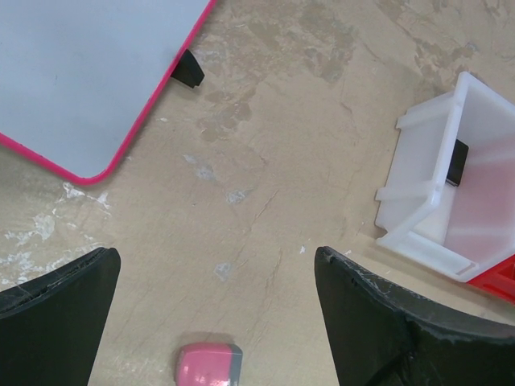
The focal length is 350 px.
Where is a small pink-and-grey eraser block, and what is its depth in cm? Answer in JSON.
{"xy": [209, 367], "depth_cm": 28.6}
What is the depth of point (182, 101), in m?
0.320
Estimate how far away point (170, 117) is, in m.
0.316
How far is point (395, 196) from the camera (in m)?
0.354
